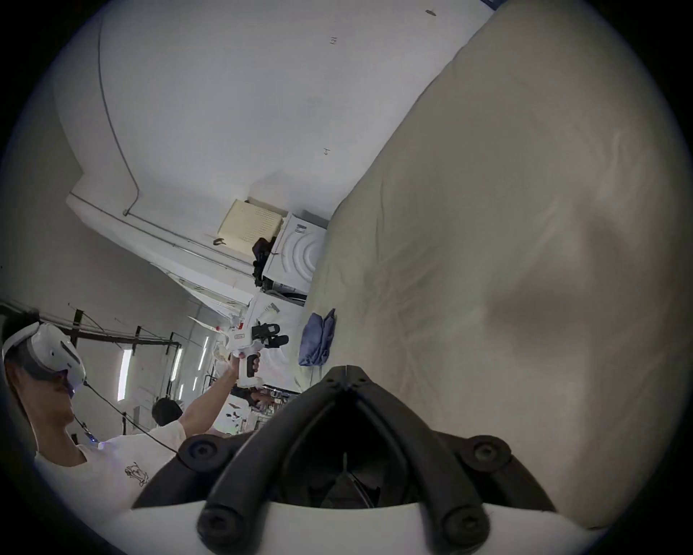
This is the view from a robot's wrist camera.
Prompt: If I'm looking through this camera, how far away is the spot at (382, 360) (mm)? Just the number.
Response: 317

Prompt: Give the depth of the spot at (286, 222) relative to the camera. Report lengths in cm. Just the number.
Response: 149.9

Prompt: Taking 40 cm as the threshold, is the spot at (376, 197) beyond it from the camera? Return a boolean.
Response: True

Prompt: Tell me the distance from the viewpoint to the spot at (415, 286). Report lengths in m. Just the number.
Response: 0.305

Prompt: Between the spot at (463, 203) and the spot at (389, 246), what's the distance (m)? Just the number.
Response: 0.202

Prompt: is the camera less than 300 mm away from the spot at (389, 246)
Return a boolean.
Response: False

